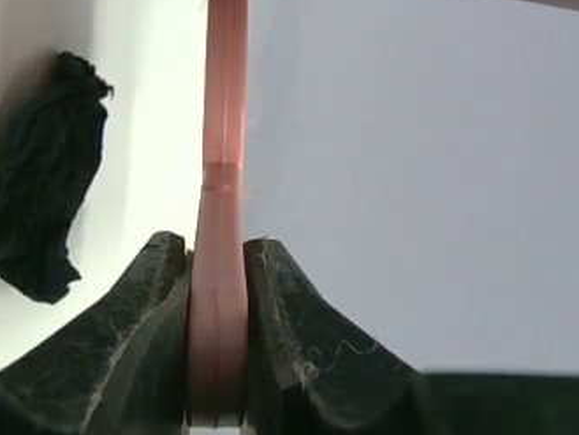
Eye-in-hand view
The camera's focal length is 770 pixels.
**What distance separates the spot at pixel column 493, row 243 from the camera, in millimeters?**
410 mm

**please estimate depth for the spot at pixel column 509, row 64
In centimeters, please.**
40 cm

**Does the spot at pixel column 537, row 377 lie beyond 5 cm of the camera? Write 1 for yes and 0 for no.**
0

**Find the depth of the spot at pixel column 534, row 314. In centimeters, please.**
41 cm

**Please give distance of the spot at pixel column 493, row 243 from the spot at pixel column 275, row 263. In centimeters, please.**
31 cm

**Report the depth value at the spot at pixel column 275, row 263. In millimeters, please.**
122 mm

